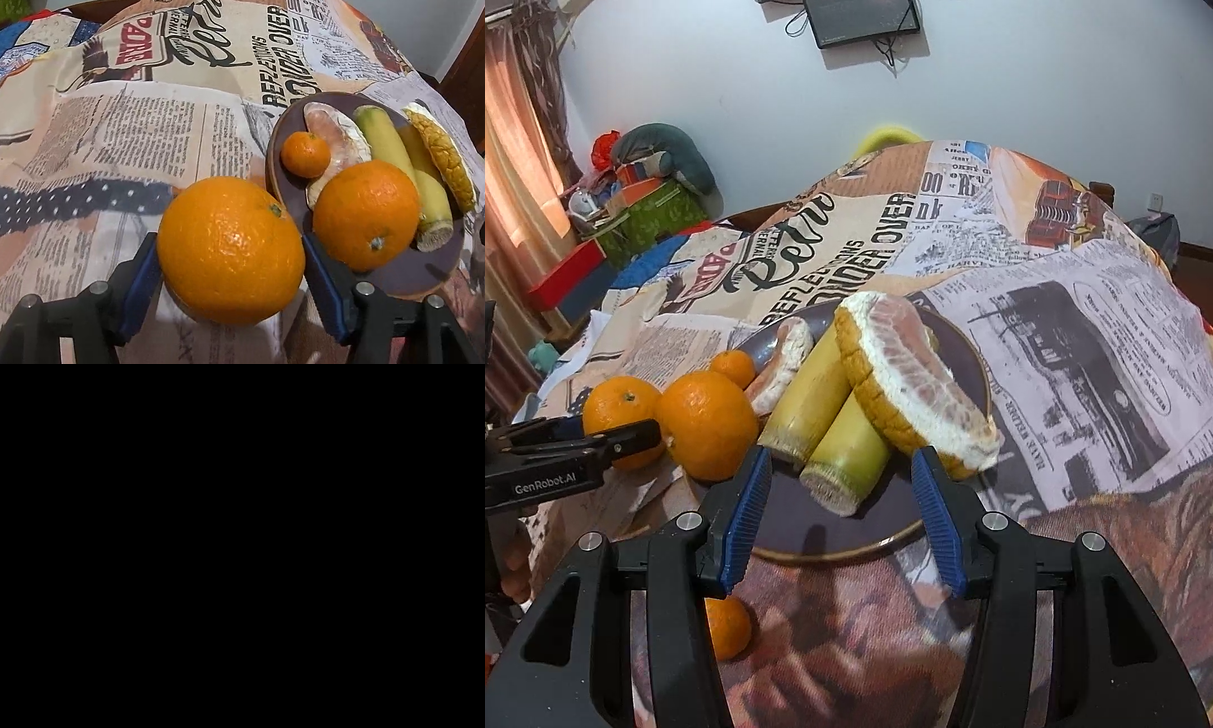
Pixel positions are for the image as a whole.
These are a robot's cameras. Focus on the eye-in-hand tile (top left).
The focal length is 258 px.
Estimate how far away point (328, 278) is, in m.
0.080
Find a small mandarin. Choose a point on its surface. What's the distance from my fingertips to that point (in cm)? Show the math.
Where the fingertips would meet: at (233, 238), depth: about 13.1 cm
Small mandarin: at (306, 156), depth: about 16.1 cm
Forward = object depth - fingertip depth = 16.1 - 13.1 = 3.0 cm
Right of the fingertips: about 4.7 cm
Down from the fingertips: about -4.5 cm
Distance = sqrt(forward^2 + right^2 + down^2) = sqrt(3.0^2 + 4.7^2 + (-4.5)^2) = 7.2 cm
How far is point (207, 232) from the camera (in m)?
0.084
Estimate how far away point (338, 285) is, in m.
0.075
